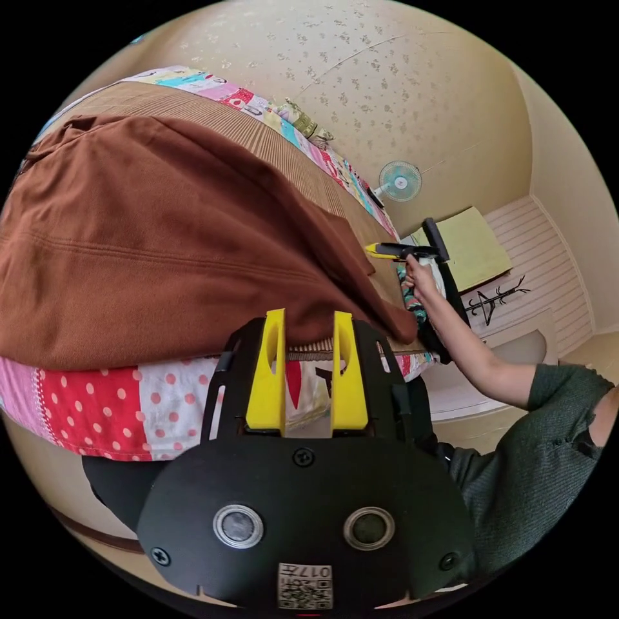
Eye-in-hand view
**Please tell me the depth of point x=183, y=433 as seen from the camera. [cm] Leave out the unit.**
12.5

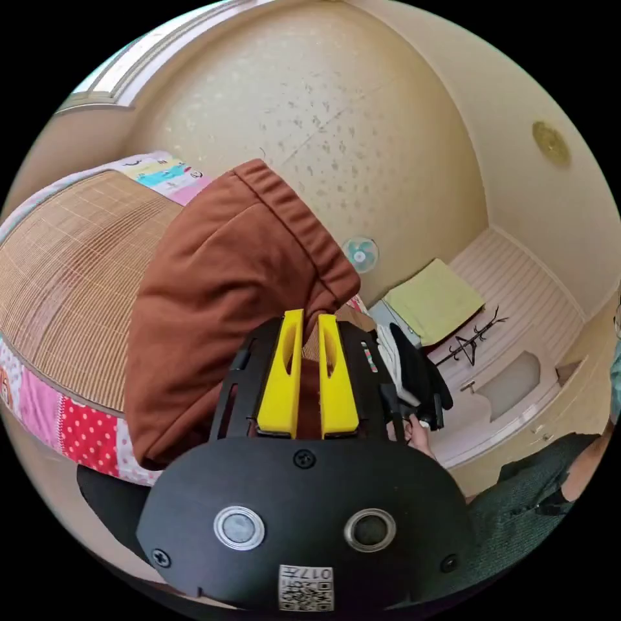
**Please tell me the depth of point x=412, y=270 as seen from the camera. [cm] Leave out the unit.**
241.2

